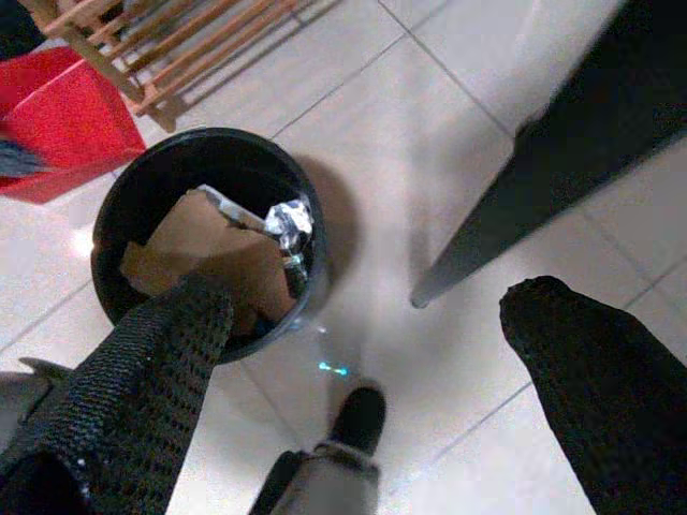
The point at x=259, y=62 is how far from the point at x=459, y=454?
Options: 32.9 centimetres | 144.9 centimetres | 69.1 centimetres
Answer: 69.1 centimetres
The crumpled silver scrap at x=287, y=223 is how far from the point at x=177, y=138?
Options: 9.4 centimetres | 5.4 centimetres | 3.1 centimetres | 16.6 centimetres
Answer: 16.6 centimetres
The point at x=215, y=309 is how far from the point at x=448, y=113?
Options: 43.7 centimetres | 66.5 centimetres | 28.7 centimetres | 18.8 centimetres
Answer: 66.5 centimetres
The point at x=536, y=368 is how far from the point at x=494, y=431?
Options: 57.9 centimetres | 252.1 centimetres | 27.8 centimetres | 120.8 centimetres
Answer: 57.9 centimetres
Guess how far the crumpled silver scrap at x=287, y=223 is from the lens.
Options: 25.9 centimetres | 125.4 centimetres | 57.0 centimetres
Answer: 57.0 centimetres
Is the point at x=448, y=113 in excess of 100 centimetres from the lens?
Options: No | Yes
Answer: No
